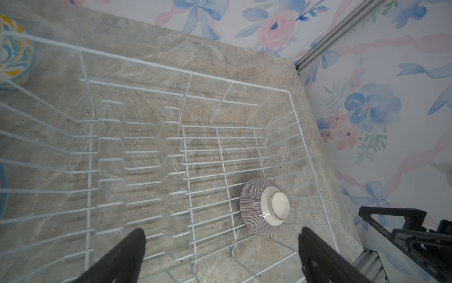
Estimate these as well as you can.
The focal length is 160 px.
Prompt: Sideways, where's the dish rack @ [135, 143] compared to the fingertips? Report lengths in inches.
Response: Close to 6.2 in left.

Prompt: I need the approach-axis distance from the fingertips to the dish rack @ [135, 143]. Report lengths in inches.
Response: Approximately 8.1 in.

